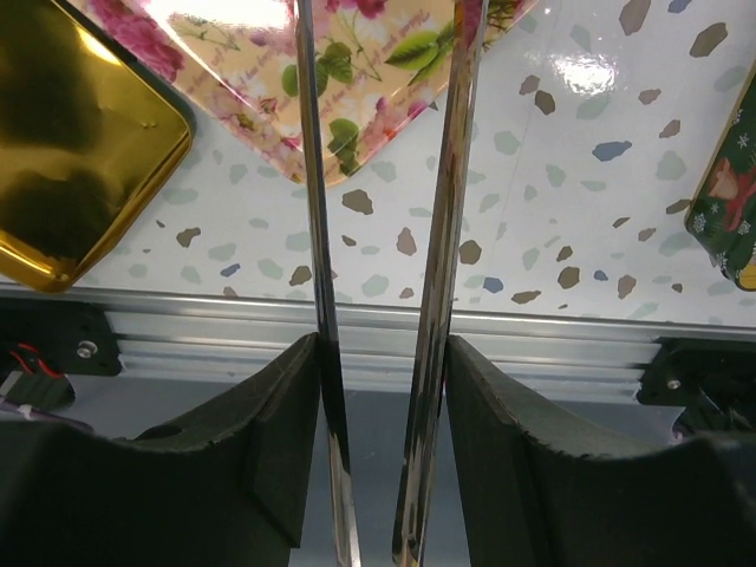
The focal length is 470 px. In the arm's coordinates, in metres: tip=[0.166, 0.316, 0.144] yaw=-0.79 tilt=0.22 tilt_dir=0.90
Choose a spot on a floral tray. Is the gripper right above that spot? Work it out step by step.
Floral tray: at (227, 52)
Going straight down, the gripper lands at: (391, 172)
Gap right in the picture ≈ -0.077 m
Gap up in the picture ≈ 0.063 m
Picture right, in the arm's axes = (cos(yaw), sin(yaw)) = (cos(-0.79), sin(-0.79)) = (0.704, -0.710)
Picture up, in the arm's axes = (-sin(yaw), cos(yaw)) = (0.710, 0.704)
Move = gap right * picture right + gap up * picture up = -0.077 * (0.704, -0.710) + 0.063 * (0.710, 0.704) = (-0.009, 0.099) m
Target = tip + move = (0.166, 0.316) + (-0.009, 0.099) = (0.157, 0.415) m
Length of the move = sqrt((-0.009)^2 + 0.099^2) = 0.099 m
Lined up (within 0.02 m)? 0.099 >= 0.02, so no
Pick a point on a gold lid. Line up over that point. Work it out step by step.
Gold lid: at (92, 141)
Going straight down, the gripper lands at: (391, 172)
Gap right in the picture ≈ -0.159 m
Gap up in the picture ≈ 0.020 m
Picture right, in the arm's axes = (cos(yaw), sin(yaw)) = (cos(-0.79), sin(-0.79)) = (0.704, -0.710)
Picture up, in the arm's axes = (-sin(yaw), cos(yaw)) = (0.710, 0.704)
Move = gap right * picture right + gap up * picture up = -0.159 * (0.704, -0.710) + 0.020 * (0.710, 0.704) = (-0.098, 0.127) m
Target = tip + move = (0.166, 0.316) + (-0.098, 0.127) = (0.068, 0.443) m
Length of the move = sqrt((-0.098)^2 + 0.127^2) = 0.160 m
Lined up before moving (within 0.02 m)? 0.160 >= 0.02, so no
